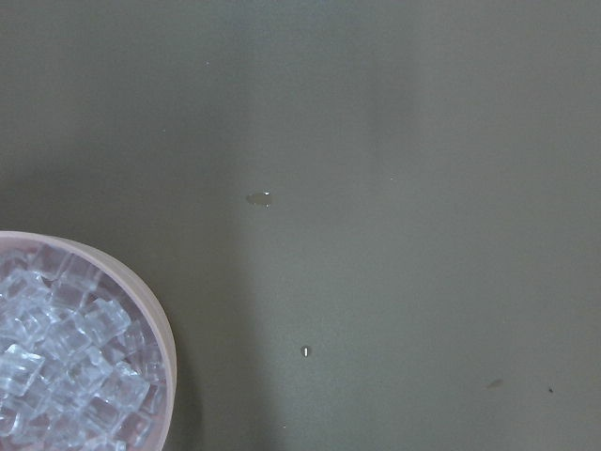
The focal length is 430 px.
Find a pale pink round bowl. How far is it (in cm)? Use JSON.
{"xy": [11, 240], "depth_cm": 28.2}
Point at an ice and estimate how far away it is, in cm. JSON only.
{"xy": [20, 365], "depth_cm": 30.2}
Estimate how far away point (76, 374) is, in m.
0.311
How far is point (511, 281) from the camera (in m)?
0.373
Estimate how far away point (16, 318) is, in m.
0.308
